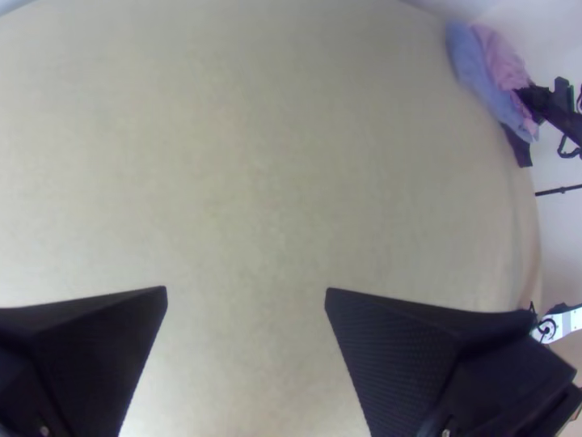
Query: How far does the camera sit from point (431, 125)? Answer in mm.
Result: 336 mm
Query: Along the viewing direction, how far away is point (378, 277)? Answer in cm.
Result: 26.8 cm
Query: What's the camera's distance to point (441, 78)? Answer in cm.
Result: 37.5 cm
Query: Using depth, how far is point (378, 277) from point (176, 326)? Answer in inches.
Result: 7.6 in
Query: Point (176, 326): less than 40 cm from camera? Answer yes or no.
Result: yes
